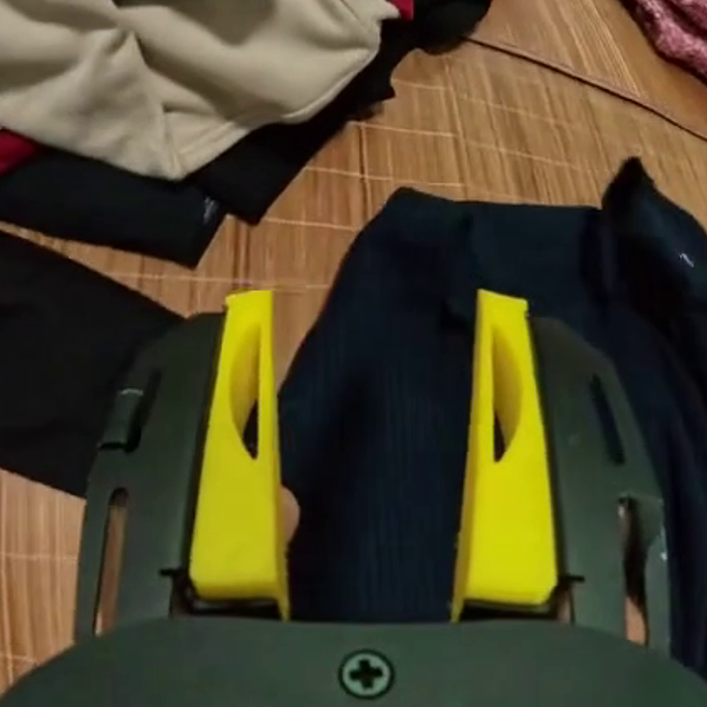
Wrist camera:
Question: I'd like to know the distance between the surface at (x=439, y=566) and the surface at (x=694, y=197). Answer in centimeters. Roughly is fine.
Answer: 77 cm.

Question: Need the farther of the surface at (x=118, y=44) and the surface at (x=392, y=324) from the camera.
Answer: The surface at (x=392, y=324).

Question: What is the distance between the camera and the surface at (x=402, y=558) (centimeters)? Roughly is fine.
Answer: 38 cm.

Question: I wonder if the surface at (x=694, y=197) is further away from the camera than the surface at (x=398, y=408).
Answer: Yes.

